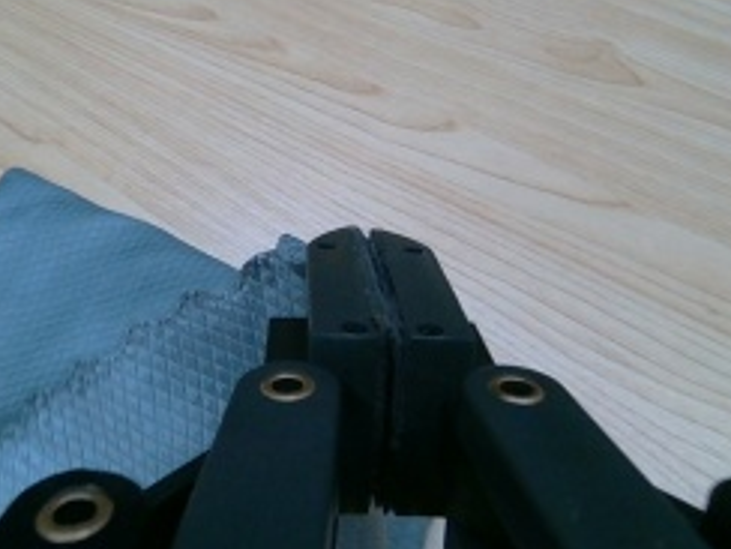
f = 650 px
Operator: Which has the larger distance to the camera, point (223, 7) or point (184, 397)?
Robot: point (223, 7)
Operator: For this image, determine the depth of point (340, 13). (Unit: m) Digits only.
Robot: 0.28
Operator: which of point (85, 175) and point (636, 472) does the camera see from farther away
Robot: point (85, 175)
Operator: Give me the range from the camera to point (106, 316). (Unit: m) Digits only.
Robot: 0.19
Operator: Along the viewing direction, how far away is point (43, 172), in m? Digits only.
Robot: 0.22
Operator: What distance is there between point (106, 316) and point (223, 7), in m? Digits only.
Robot: 0.16
